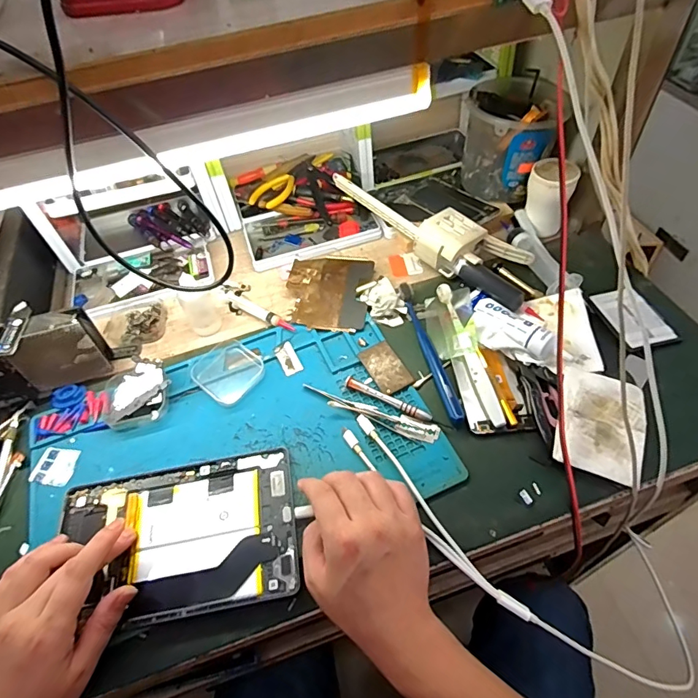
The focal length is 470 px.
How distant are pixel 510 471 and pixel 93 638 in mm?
352

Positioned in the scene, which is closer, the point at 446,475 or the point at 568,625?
the point at 446,475

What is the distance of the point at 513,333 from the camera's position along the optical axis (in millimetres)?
482

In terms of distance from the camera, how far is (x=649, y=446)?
41.0cm

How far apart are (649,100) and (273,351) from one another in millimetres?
469

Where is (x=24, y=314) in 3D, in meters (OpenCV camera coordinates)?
(-0.324, -0.034, 0.464)

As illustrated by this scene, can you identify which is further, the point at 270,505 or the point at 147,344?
the point at 147,344

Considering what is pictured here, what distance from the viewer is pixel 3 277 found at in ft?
1.675

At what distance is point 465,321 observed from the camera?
0.506m

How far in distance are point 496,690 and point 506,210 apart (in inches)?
20.60

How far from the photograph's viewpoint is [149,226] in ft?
2.148

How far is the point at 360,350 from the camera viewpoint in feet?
1.691

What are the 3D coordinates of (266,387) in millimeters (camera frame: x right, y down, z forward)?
(-88, 41, 494)

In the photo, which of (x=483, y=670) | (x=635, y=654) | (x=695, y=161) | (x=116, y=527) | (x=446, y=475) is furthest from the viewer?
(x=695, y=161)

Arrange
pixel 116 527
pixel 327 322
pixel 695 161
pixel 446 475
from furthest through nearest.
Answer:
1. pixel 695 161
2. pixel 327 322
3. pixel 446 475
4. pixel 116 527

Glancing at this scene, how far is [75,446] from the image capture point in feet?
1.535

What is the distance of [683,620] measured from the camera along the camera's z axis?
1023 millimetres

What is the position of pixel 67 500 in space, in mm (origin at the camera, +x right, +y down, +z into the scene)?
(-257, 138, 425)

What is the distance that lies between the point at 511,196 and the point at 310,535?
0.498m

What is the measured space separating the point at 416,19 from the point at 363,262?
278mm

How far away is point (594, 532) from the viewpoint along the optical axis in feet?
1.740

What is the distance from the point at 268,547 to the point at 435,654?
15.0 cm

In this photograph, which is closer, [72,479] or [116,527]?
[116,527]
